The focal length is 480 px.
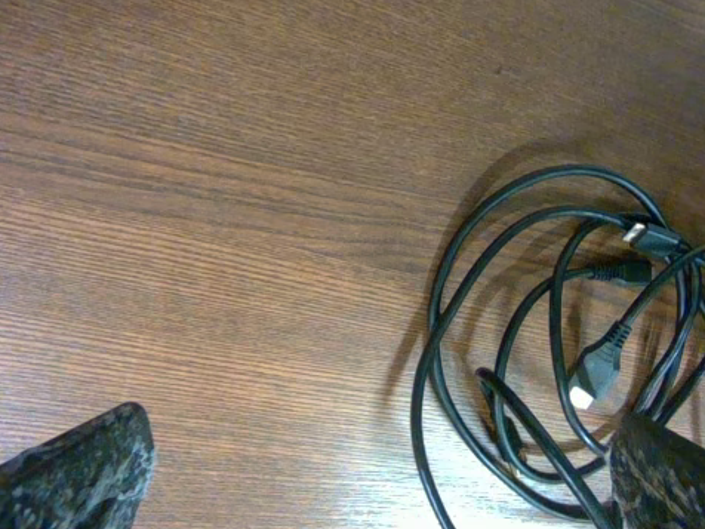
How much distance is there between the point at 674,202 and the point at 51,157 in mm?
314

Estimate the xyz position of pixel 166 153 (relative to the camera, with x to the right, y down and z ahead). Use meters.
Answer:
(-0.078, -0.047, 0.210)

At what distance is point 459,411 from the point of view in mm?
249

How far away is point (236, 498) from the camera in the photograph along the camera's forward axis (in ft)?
0.754

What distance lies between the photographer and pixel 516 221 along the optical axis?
24.5cm

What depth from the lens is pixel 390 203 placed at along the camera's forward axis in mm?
231

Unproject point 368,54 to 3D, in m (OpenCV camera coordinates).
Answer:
(0.008, -0.097, 0.223)

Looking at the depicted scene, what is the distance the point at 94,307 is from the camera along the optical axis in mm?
210

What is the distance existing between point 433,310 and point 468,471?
92mm

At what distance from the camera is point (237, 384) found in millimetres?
225

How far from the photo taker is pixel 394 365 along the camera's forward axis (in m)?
0.239

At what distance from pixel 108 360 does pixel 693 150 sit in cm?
32.6

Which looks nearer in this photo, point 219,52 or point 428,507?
point 219,52

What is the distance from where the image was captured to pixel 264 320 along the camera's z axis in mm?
225

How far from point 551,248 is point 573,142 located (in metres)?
0.058

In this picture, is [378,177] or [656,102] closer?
[378,177]

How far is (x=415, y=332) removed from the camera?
240 millimetres

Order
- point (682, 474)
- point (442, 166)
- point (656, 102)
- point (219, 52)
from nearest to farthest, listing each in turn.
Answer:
point (682, 474) → point (219, 52) → point (442, 166) → point (656, 102)

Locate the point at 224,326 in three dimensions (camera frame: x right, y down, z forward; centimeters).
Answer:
(-5.7, 2.8, 22.2)

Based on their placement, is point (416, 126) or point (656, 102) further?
point (656, 102)

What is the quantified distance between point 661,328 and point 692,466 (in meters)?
0.240

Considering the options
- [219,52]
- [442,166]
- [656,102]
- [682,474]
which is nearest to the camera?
[682,474]

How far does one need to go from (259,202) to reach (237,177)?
0.047 feet
